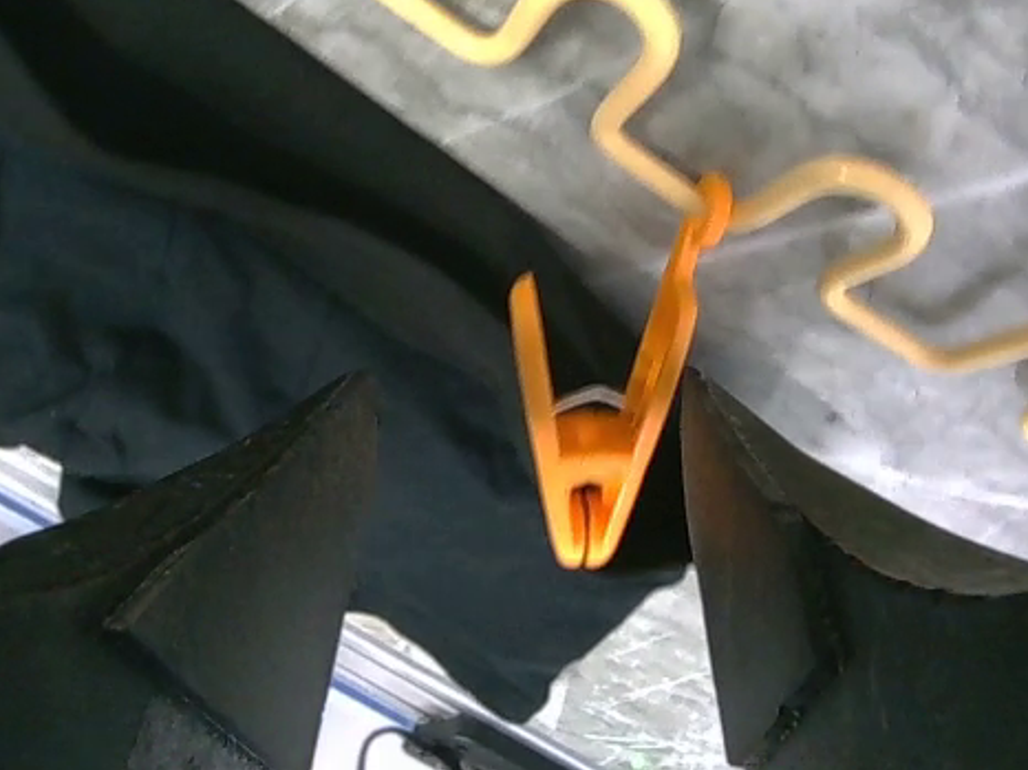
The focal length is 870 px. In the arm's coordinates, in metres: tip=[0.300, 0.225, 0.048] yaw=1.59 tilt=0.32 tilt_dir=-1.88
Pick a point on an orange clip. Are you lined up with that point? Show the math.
Orange clip: at (594, 453)
Spot straight below the gripper: (540, 354)
Gap right in the image: about 0.013 m
Gap up in the image: about -0.013 m
Image right, in the arm's axes = (cos(yaw), sin(yaw)) = (cos(1.59), sin(1.59)) = (-0.019, 1.000)
Image up, in the arm's axes = (-sin(yaw), cos(yaw)) = (-1.000, -0.019)
Move = gap right * image right + gap up * image up = 0.013 * (-0.019, 1.000) + (-0.013) * (-1.000, -0.019) = (0.013, 0.013) m
New position = tip + move = (0.300, 0.225) + (0.013, 0.013) = (0.313, 0.238) m
Length of the move = sqrt(0.013^2 + 0.013^2) = 0.018 m
Lined up (within 0.02 m)? 0.018 < 0.02, so yes
